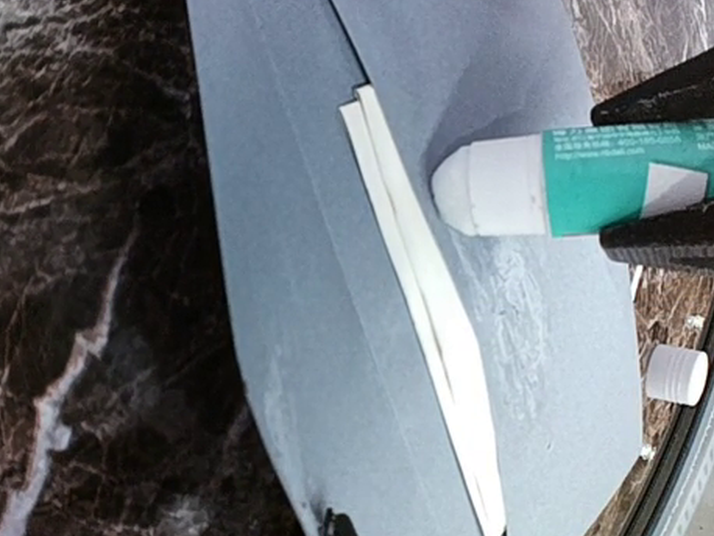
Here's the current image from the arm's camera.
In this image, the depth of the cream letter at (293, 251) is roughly 0.093 m.
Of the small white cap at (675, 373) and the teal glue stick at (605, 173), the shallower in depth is the teal glue stick.
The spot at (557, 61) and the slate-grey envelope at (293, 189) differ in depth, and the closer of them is the slate-grey envelope at (293, 189).
